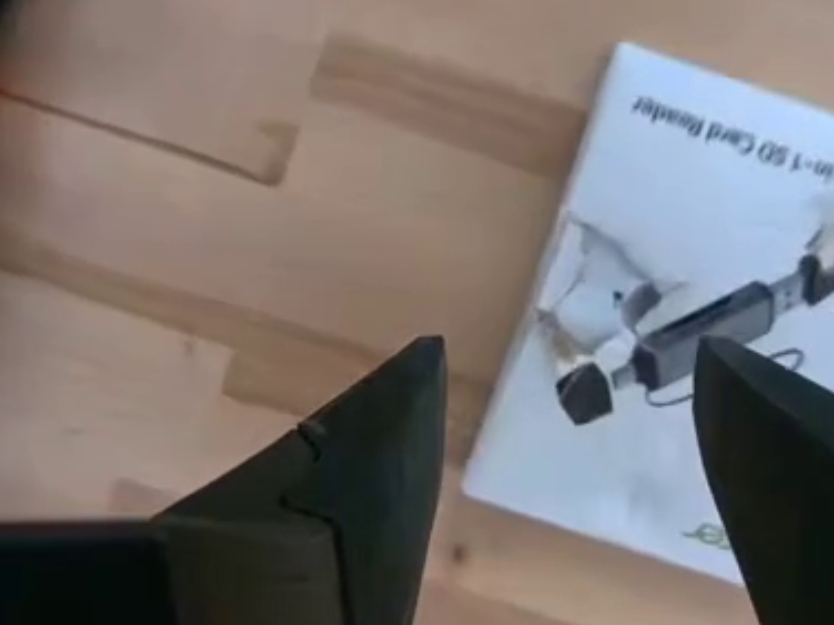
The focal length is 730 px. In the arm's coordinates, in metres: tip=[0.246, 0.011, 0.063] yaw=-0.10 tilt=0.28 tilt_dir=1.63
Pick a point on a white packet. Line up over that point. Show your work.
White packet: at (717, 309)
Going straight down, the gripper lands at: (570, 299)
Gap right in the picture ≈ 0.036 m
Gap up in the picture ≈ -0.002 m
Picture right, in the arm's axes = (cos(yaw), sin(yaw)) = (cos(-0.10), sin(-0.10)) = (0.995, -0.100)
Picture up, in the arm's axes = (-sin(yaw), cos(yaw)) = (0.100, 0.995)
Move = gap right × picture right + gap up × picture up = 0.036 × (0.995, -0.100) + (-0.002) × (0.100, 0.995) = (0.036, -0.006) m
New position = tip + move = (0.246, 0.011) + (0.036, -0.006) = (0.282, 0.005) m
Length of the move = √(0.036² + (-0.006)²) = 0.036 m
Already lined up (within 0.02 m)? 0.036 ≥ 0.02, so no
